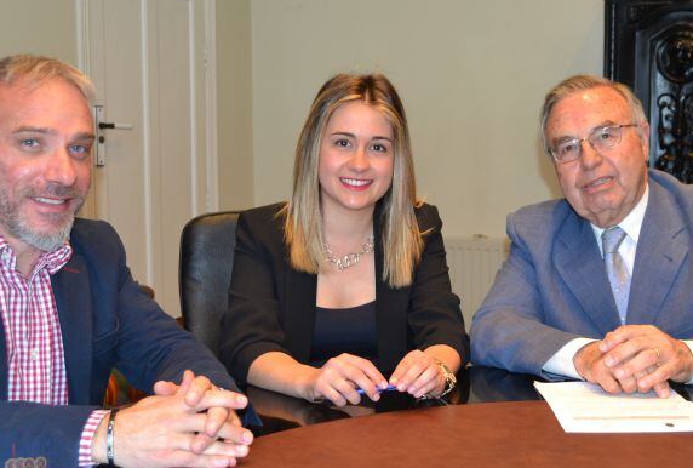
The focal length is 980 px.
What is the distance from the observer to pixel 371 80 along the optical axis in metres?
2.35

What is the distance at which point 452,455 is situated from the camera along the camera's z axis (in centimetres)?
126

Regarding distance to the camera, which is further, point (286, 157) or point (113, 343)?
point (286, 157)

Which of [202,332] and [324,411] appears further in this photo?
[202,332]

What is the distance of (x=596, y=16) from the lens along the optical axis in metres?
4.91

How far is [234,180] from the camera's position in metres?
5.79

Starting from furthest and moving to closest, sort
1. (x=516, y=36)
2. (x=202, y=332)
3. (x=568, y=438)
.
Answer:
1. (x=516, y=36)
2. (x=202, y=332)
3. (x=568, y=438)

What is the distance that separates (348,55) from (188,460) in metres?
4.55

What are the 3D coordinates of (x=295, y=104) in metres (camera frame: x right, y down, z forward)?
(-0.30, -0.76, 5.81)

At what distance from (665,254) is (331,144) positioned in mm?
803

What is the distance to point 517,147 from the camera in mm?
5157

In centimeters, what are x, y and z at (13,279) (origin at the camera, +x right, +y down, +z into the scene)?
(-58, 8, 172)

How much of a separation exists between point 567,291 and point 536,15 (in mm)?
3217

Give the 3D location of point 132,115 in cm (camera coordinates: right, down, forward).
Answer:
(-107, -59, 491)

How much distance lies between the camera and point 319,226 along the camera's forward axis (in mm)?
2327

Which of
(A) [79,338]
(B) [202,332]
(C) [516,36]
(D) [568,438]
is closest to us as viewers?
(D) [568,438]

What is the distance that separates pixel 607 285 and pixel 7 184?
123 cm

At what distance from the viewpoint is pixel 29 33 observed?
4.16 m

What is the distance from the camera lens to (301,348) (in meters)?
2.20

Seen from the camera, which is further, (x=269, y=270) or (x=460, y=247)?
(x=460, y=247)

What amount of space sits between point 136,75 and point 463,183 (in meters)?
1.81

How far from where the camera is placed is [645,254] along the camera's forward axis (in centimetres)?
210

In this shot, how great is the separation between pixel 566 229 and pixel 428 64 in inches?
128
